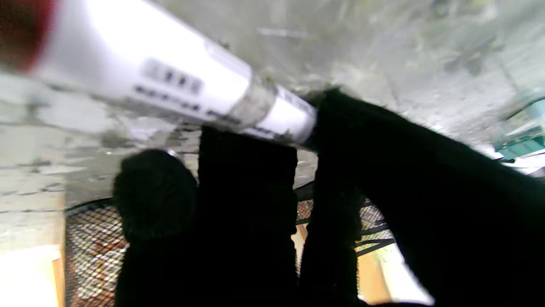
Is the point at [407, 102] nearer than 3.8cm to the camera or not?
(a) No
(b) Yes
a
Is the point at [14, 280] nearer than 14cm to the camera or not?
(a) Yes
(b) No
b
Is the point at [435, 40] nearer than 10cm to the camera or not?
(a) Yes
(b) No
a
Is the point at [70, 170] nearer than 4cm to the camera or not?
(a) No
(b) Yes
a
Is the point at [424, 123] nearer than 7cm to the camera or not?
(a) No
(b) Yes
a
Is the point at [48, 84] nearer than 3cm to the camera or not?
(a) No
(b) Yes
a
